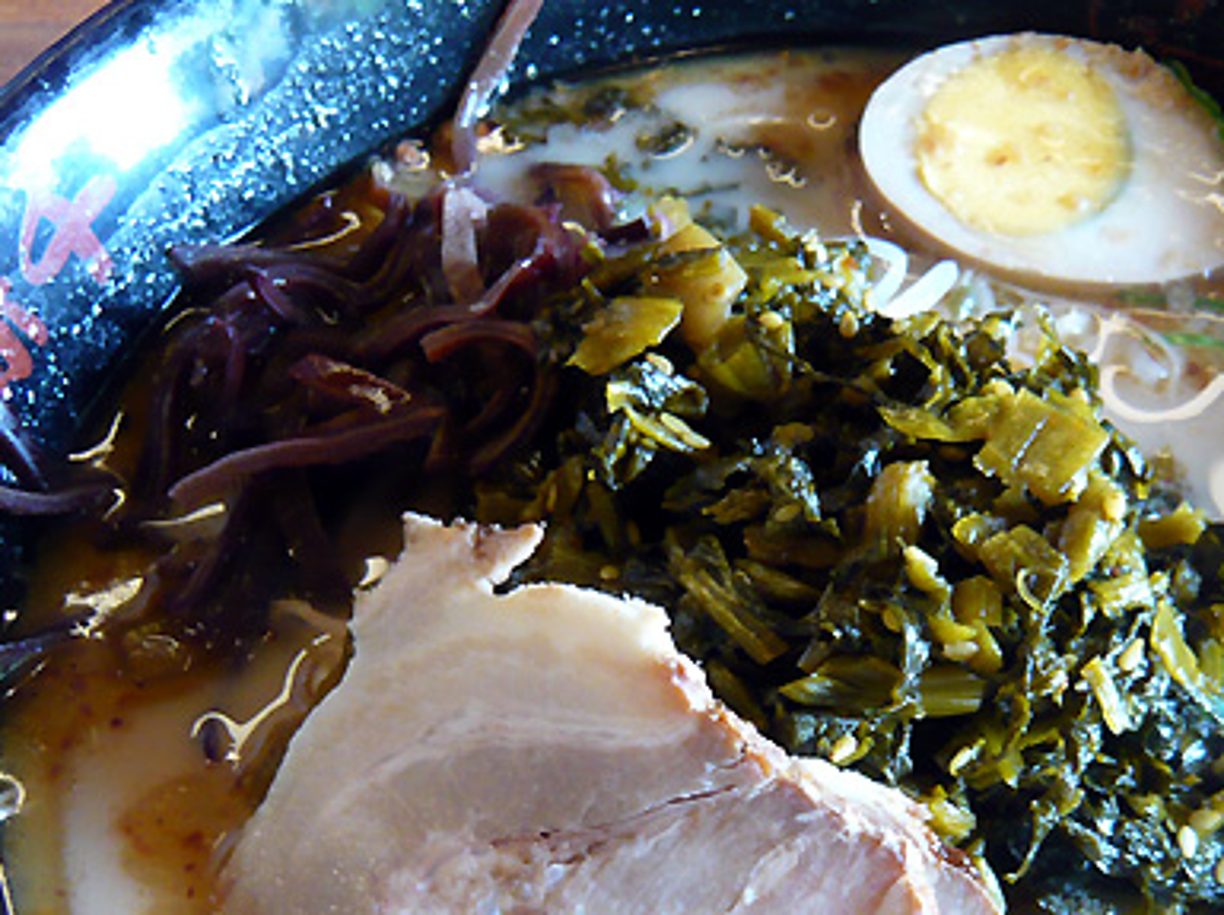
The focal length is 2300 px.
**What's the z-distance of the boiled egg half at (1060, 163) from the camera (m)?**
I'd say 0.261 meters.

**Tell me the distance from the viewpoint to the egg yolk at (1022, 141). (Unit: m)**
Approximately 0.262 meters.

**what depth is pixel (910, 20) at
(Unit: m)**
Roughly 0.271 meters from the viewpoint.

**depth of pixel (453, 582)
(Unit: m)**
About 0.205 meters from the camera.

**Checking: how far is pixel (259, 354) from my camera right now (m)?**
Close to 0.235 meters.

